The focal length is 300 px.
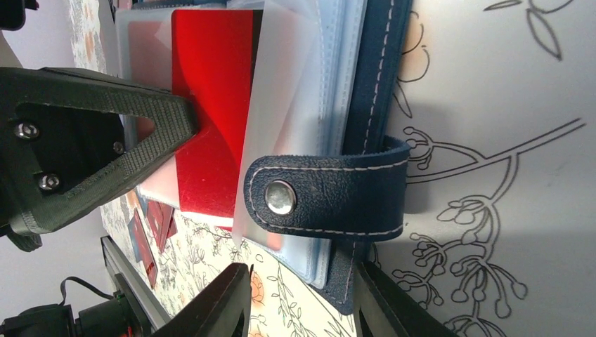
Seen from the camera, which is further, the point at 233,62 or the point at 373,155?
the point at 233,62

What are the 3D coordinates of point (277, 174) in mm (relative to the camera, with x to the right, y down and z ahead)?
(-6, 1, 78)

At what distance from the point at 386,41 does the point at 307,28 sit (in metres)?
0.024

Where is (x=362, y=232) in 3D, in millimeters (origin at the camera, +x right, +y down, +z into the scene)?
(15, 15, 72)

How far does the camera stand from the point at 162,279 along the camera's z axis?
1.013 feet

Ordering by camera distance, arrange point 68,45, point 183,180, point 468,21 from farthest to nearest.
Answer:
point 68,45 → point 183,180 → point 468,21

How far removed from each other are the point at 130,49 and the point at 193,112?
5.3cm

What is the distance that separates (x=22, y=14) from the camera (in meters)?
0.137

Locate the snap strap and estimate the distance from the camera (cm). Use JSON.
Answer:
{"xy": [330, 196], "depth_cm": 7.3}

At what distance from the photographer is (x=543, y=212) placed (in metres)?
0.058

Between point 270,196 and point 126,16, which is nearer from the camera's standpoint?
point 270,196

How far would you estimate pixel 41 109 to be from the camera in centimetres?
12.0

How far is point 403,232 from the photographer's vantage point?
84 millimetres

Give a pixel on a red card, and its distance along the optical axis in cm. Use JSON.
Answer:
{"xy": [211, 105], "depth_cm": 11.4}

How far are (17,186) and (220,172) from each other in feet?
0.260

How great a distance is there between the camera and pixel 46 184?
0.119 metres

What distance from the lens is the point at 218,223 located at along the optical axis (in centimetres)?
12.6

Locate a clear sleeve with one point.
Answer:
[281, 84]

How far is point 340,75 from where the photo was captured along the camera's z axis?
8.1 cm

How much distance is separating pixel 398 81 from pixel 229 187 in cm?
7.4
